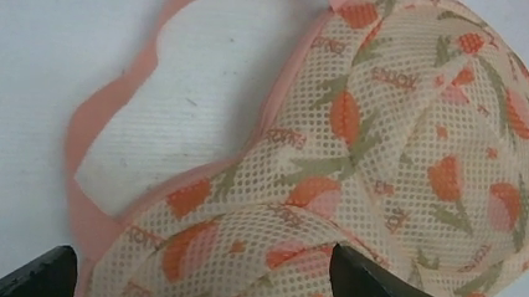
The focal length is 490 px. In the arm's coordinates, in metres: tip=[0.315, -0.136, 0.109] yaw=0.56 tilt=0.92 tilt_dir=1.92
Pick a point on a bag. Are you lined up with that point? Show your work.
Bag: pixel (404, 144)
Spot straight below the gripper: (175, 236)
Gap right in the image: about 0.103 m
Gap up in the image: about 0.042 m
Image right, in the arm's axes = (cos(yaw), sin(yaw)) = (cos(0.56), sin(0.56)) = (0.847, 0.531)
Image up, in the arm's axes = (-sin(yaw), cos(yaw)) = (-0.531, 0.847)
Move = gap right * image right + gap up * image up = 0.103 * (0.847, 0.531) + 0.042 * (-0.531, 0.847) = (0.065, 0.090) m
Target = tip + move = (0.315, -0.136) + (0.065, 0.090) = (0.380, -0.046) m
Length of the move = sqrt(0.065^2 + 0.090^2) = 0.111 m
Lined up (within 0.02 m)? 0.111 >= 0.02, so no
